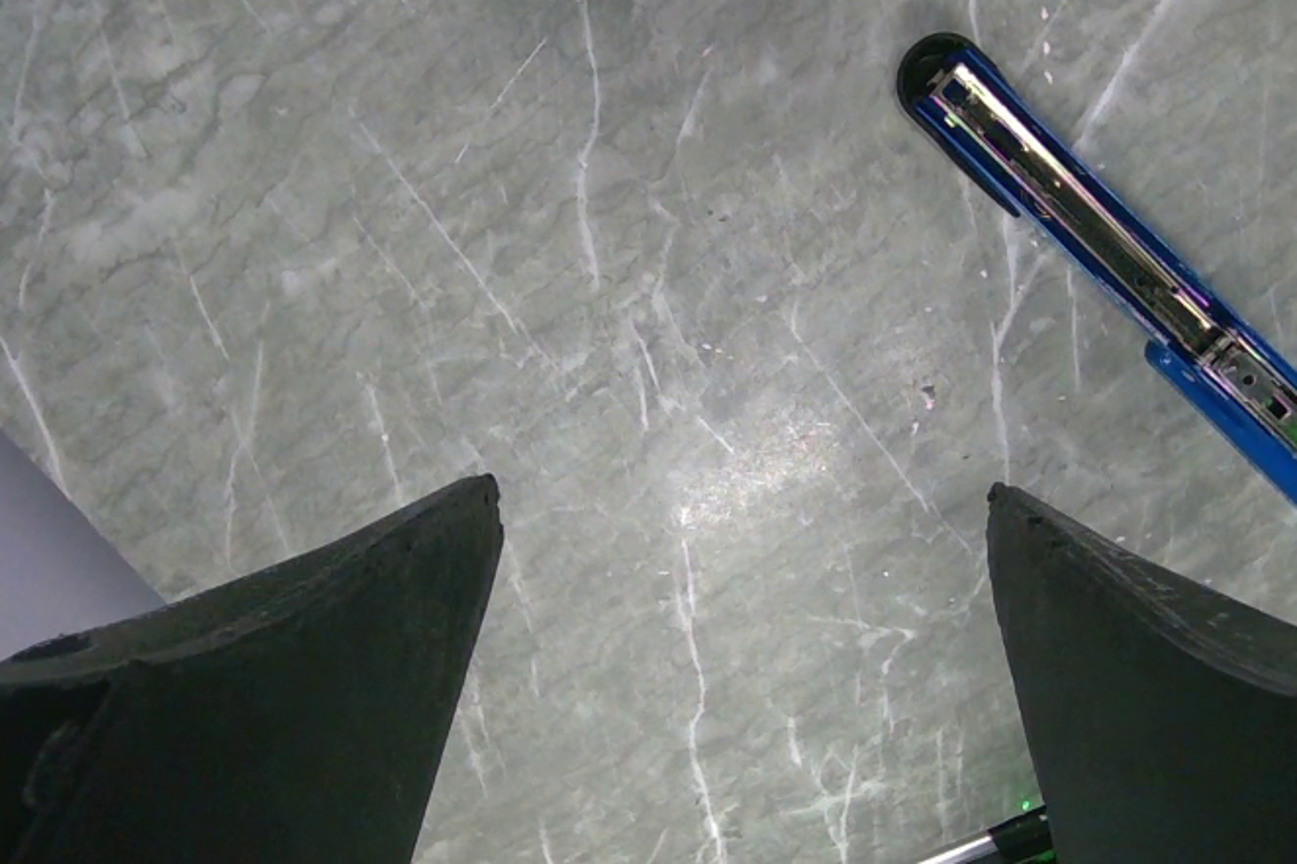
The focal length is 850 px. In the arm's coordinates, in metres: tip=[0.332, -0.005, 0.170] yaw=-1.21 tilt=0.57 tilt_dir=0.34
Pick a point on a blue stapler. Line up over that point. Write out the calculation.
Blue stapler: pixel (1160, 298)
Spot straight below the gripper: (752, 308)
Gap right in the picture ≈ 0.136 m
Gap up in the picture ≈ 0.010 m
Picture right, in the arm's axes = (cos(yaw), sin(yaw)) = (cos(-1.21), sin(-1.21)) = (0.353, -0.936)
Picture up, in the arm's axes = (-sin(yaw), cos(yaw)) = (0.936, 0.353)
Move = gap right * picture right + gap up * picture up = 0.136 * (0.353, -0.936) + 0.010 * (0.936, 0.353) = (0.057, -0.124) m
New position = tip + move = (0.332, -0.005) + (0.057, -0.124) = (0.389, -0.129) m
Length of the move = sqrt(0.057^2 + (-0.124)^2) = 0.136 m
Lined up to begin with (within 0.02 m)? 0.136 >= 0.02, so no
